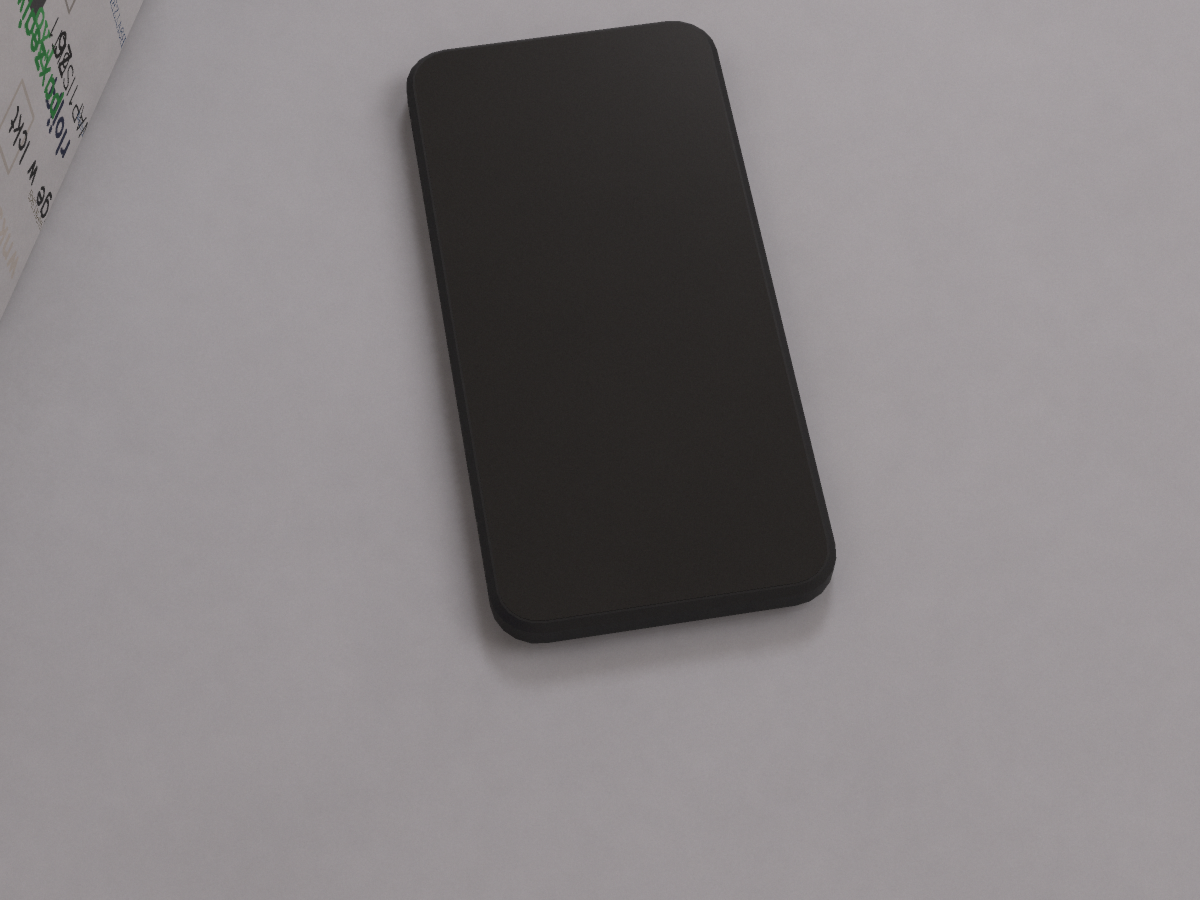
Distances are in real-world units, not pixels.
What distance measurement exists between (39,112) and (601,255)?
125 mm

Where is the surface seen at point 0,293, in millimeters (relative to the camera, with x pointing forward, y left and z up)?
(546, 130, 34)

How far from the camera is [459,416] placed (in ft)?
1.757

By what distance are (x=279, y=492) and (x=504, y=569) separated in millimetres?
53

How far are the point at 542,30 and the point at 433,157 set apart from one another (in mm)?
49

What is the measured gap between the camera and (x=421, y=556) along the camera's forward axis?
0.524m

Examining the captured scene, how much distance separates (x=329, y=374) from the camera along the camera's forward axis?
545 millimetres

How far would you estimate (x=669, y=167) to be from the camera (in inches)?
22.14

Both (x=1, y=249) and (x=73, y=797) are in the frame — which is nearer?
(x=73, y=797)

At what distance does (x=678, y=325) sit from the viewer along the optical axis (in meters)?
0.542

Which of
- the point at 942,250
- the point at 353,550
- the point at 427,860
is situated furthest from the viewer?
the point at 942,250

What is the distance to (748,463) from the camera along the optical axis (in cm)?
52.6

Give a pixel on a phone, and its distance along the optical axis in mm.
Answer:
[614, 335], 541 mm

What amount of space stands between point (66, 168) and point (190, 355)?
5.7cm

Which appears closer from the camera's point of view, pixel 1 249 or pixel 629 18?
pixel 1 249

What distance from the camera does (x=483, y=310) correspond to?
1.784 feet

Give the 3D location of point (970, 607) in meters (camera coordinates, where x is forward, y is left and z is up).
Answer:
(0.520, -0.076, -0.032)

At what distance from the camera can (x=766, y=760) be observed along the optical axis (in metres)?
0.503
